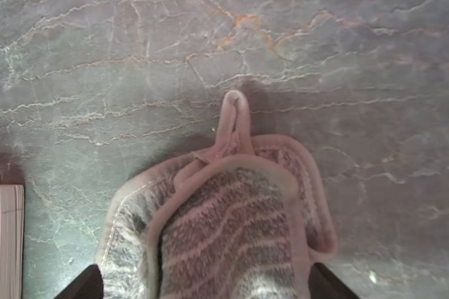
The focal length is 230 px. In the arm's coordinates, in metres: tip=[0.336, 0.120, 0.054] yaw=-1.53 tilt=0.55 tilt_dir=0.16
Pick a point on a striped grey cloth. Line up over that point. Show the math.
Striped grey cloth: pixel (217, 231)
Spot straight below the gripper: (207, 269)
Offset right in the picture ≈ 0.005 m
Offset up in the picture ≈ 0.015 m
Picture right, in the arm's axes = (cos(yaw), sin(yaw)) = (cos(-1.53), sin(-1.53)) = (0.041, -0.999)
Picture up, in the arm's axes = (-sin(yaw), cos(yaw)) = (0.999, 0.041)
Move = offset right · picture right + offset up · picture up = 0.005 · (0.041, -0.999) + 0.015 · (0.999, 0.041) = (0.015, -0.004) m
New position = tip + move = (0.336, 0.120) + (0.015, -0.004) = (0.351, 0.116) m
Length of the move = √(0.015² + (-0.004)²) = 0.016 m
Lined up already (within 0.02 m)? 0.016 < 0.02, so yes
